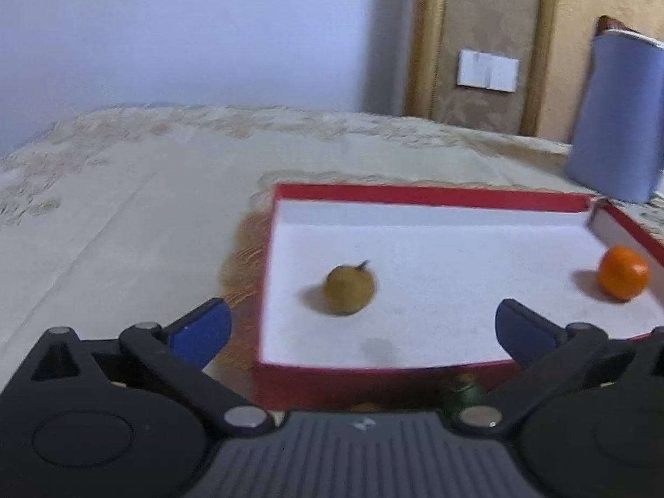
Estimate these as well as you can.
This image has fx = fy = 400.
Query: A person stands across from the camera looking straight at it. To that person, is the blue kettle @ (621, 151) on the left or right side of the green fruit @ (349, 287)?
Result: left
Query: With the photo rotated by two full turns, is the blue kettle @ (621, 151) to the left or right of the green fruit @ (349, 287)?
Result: right
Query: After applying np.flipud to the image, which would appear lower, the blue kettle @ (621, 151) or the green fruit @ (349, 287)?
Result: the blue kettle
